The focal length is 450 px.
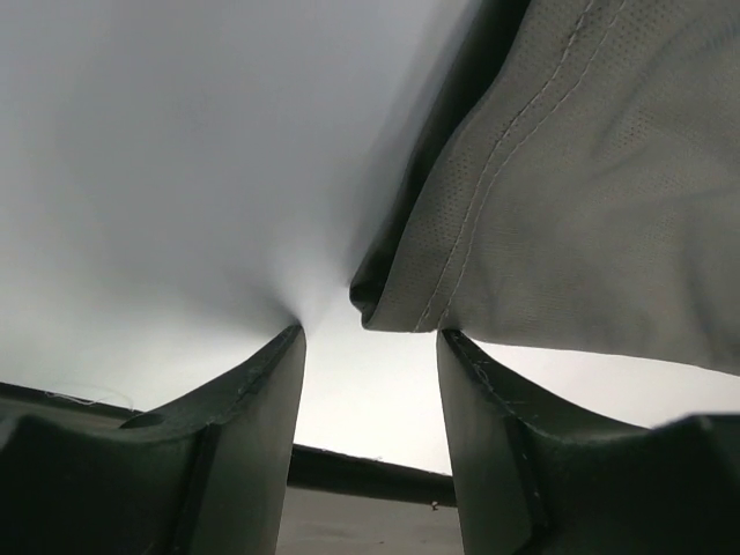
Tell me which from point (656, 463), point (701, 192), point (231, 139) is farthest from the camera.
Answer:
point (701, 192)

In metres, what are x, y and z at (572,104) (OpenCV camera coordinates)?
(0.051, -0.044, 0.113)

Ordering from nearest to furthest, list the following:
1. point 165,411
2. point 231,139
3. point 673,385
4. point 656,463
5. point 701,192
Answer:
point 656,463, point 165,411, point 231,139, point 701,192, point 673,385

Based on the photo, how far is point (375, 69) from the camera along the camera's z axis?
99 millimetres

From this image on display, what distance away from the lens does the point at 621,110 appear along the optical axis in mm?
118

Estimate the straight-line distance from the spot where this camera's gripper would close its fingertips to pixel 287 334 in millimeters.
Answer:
28

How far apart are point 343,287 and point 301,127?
0.180 feet

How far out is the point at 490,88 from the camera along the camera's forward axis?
0.345 ft

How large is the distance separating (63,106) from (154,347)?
7.7 cm

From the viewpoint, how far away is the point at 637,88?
4.51 inches

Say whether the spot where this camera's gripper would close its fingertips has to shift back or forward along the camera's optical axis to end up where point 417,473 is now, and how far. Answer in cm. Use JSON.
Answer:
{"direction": "forward", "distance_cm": 12.3}

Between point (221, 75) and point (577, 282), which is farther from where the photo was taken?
point (577, 282)

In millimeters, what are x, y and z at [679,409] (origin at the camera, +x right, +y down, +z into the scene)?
(191, 81, 278)

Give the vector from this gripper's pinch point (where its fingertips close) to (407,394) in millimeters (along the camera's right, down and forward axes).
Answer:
(18, 33, 51)

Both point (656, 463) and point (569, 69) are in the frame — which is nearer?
point (656, 463)

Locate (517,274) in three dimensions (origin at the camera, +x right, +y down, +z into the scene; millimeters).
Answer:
(49, -2, 152)

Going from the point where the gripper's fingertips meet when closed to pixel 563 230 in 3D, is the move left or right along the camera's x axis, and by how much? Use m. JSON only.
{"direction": "right", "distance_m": 0.064}

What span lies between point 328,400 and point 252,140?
118 mm

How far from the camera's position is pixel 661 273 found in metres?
0.170

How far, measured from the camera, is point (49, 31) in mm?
82

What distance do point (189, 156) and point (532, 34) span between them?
8.1 centimetres

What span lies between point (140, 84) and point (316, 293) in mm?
74

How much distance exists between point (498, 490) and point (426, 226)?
0.072 metres

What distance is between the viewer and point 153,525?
5.7 centimetres

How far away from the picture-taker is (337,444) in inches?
8.60

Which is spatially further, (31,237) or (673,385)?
(673,385)

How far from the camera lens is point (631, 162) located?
13.2cm
